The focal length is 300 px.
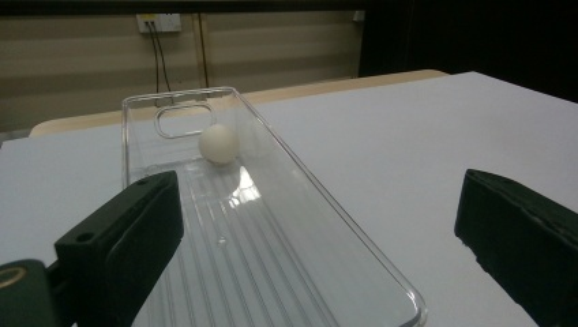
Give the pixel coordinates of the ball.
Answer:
(218,143)

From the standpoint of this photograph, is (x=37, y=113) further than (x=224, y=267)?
Yes

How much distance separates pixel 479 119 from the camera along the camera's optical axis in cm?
42.6

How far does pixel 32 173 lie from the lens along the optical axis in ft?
0.91

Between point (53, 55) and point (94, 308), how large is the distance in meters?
1.46

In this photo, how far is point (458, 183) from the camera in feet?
0.96

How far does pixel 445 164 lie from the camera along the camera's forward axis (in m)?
0.32

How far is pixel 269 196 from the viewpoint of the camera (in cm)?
26.2

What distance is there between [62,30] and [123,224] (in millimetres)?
1432

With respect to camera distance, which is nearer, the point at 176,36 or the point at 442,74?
the point at 442,74

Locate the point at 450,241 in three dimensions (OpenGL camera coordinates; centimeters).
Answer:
(12.6, -6.1, -22.7)

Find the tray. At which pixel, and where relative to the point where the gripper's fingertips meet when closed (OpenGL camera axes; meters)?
(273, 271), offset (-0.020, -0.067, -0.086)

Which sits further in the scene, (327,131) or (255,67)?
(255,67)

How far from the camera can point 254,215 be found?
24.2 centimetres

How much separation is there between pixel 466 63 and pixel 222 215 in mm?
1177

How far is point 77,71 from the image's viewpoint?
1.20 metres

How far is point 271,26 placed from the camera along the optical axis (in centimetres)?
146.8

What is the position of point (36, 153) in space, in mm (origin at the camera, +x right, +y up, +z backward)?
(-263, 10, -306)

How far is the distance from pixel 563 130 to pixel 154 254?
0.54 metres
